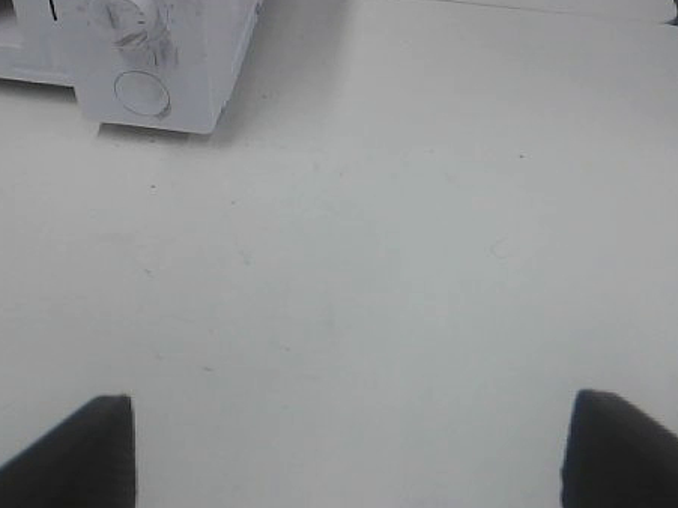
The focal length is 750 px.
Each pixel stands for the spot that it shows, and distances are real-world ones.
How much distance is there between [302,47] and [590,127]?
0.242 m

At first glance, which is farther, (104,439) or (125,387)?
(125,387)

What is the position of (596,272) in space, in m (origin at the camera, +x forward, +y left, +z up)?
(0.476, -0.163, -0.012)

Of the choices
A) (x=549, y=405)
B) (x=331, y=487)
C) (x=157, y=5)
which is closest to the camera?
(x=331, y=487)

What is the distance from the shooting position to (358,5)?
0.682 metres

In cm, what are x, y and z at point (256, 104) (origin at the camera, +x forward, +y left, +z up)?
(57.7, 6.3, 11.5)

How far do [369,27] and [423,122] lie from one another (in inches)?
5.32

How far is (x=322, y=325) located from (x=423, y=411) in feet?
0.256

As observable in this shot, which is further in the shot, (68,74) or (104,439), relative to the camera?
(68,74)

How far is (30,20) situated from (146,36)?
0.079 m

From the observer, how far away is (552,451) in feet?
1.276

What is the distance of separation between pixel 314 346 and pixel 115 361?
110 millimetres

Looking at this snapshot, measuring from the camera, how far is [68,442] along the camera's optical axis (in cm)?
9.8

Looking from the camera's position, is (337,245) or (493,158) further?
(493,158)

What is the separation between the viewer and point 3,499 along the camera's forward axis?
8.5 centimetres

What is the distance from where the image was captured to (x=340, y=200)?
1.674 feet

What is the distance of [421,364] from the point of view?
0.422 meters

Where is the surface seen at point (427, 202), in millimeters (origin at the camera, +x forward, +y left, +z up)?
(513, -61, 36)

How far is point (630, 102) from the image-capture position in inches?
23.78

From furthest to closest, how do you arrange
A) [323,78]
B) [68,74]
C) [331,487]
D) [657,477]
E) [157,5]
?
1. [323,78]
2. [68,74]
3. [157,5]
4. [331,487]
5. [657,477]

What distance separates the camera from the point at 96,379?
1.341 ft

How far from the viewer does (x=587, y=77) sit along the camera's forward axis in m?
0.624

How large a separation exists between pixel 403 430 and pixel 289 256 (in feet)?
0.453
